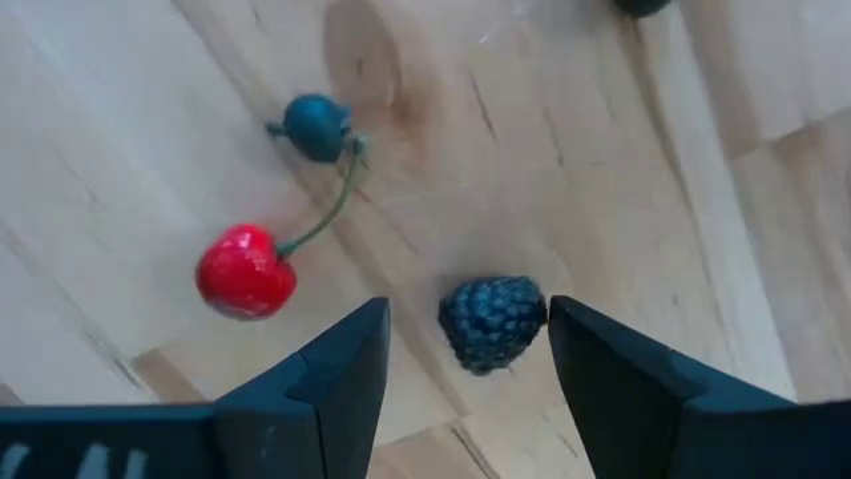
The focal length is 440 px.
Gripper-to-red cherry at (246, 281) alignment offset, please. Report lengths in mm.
Go 55 millimeters to the left and 12 millimeters up.
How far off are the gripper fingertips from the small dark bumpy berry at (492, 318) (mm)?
About 6 millimeters straight-line.
